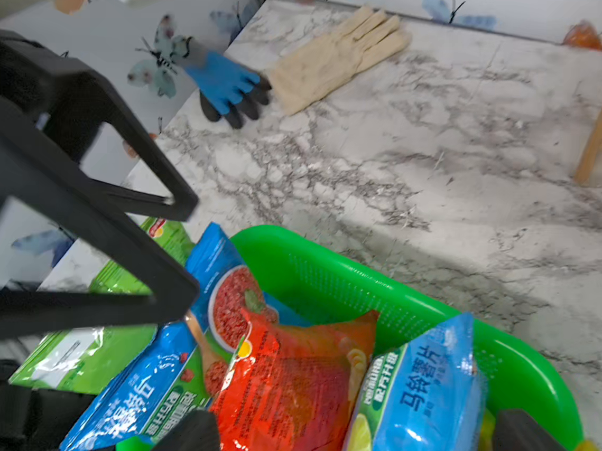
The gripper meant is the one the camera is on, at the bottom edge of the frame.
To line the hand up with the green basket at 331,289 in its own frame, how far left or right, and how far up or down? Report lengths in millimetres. left by 19 millimeters and down by 145 millimeters
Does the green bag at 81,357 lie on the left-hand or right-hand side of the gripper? left
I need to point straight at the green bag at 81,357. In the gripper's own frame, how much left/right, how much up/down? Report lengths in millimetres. left by 181 millimeters and down by 91 millimeters
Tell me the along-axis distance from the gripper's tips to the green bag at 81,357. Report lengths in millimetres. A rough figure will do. 115 millimeters
